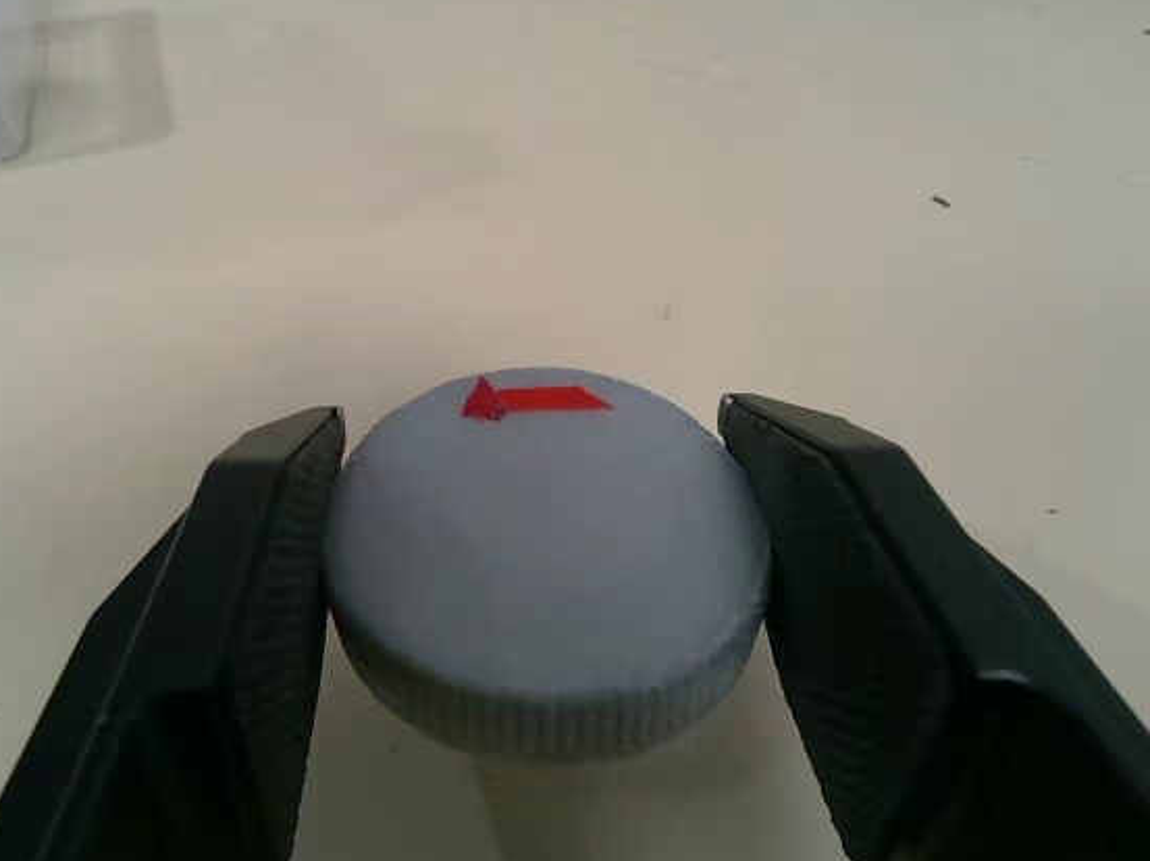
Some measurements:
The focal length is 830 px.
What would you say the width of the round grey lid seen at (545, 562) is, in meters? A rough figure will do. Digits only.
0.04
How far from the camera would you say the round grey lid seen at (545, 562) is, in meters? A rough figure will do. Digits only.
0.08
